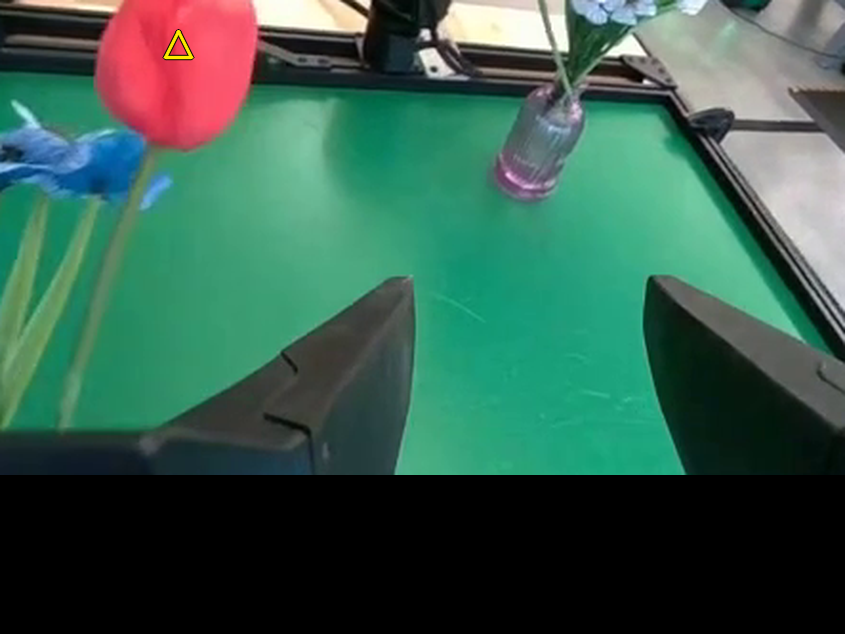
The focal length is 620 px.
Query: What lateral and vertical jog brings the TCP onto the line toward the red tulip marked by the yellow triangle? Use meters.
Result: left 0.084 meters; up 0.038 meters
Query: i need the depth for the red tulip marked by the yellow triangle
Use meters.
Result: 0.153 meters
